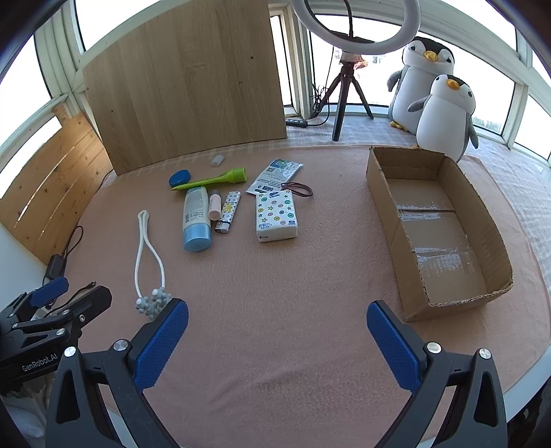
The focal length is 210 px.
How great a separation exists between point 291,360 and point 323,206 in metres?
0.223

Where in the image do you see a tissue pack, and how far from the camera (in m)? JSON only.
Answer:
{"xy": [276, 216], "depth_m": 0.284}

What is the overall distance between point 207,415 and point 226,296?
15.5 cm

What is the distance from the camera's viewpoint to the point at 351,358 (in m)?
0.193

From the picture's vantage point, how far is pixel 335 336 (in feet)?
0.691

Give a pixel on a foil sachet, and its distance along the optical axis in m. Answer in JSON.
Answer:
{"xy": [276, 174], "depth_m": 0.369}

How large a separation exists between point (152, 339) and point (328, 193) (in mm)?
319

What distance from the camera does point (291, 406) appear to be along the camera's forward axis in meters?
0.171

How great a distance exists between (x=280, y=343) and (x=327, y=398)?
0.082 metres

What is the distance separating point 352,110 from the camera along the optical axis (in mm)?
505

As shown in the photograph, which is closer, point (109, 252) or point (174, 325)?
point (174, 325)

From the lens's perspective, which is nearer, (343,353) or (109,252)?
(343,353)

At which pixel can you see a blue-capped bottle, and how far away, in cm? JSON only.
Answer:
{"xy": [196, 217], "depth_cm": 30.7}

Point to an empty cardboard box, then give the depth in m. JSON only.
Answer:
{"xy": [437, 227], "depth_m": 0.261}

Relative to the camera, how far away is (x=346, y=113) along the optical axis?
50.8 cm

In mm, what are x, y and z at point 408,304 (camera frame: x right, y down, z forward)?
(147, 73, 194)

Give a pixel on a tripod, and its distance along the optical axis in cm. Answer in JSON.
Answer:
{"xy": [345, 85], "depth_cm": 36.3}

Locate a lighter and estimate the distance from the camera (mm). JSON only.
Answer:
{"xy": [229, 212], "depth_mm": 328}

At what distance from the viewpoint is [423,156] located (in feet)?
0.947

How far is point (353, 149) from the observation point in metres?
0.402

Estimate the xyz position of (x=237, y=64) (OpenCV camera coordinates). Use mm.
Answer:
(-83, -373, 335)

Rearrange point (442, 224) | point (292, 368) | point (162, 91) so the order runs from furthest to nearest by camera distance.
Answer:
1. point (162, 91)
2. point (442, 224)
3. point (292, 368)

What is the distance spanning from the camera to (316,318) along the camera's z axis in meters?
0.226
